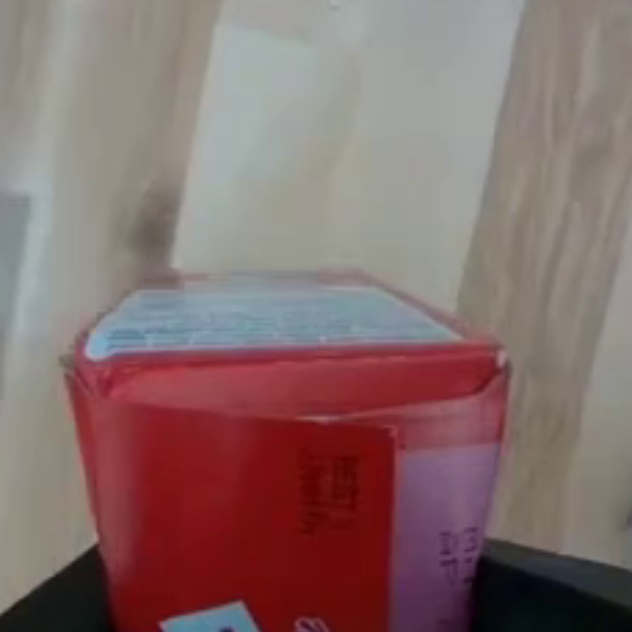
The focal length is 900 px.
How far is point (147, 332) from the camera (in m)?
0.09
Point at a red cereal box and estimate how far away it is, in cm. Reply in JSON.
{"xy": [285, 396], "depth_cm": 7.5}
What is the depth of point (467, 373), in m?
0.08
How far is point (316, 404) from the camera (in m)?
0.07
